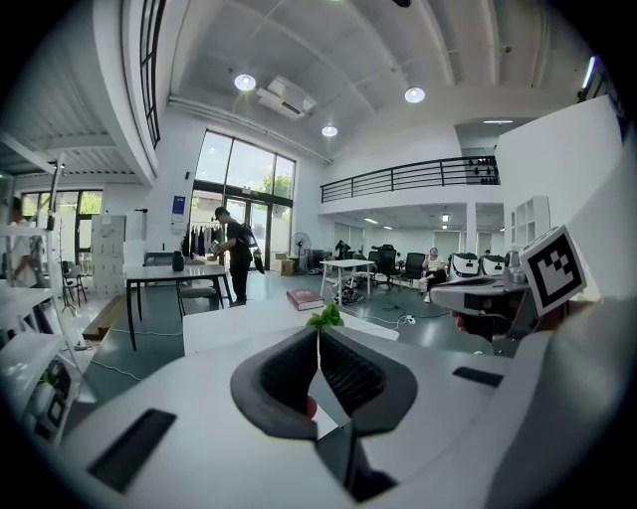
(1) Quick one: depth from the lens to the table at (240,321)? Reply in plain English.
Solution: In camera coordinates, the table at (240,321) has a depth of 0.61 meters.
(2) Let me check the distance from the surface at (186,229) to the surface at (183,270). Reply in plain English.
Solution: The real-world distance between the surface at (186,229) and the surface at (183,270) is approximately 2.78 meters.
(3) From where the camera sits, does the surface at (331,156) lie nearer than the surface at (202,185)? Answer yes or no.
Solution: No.
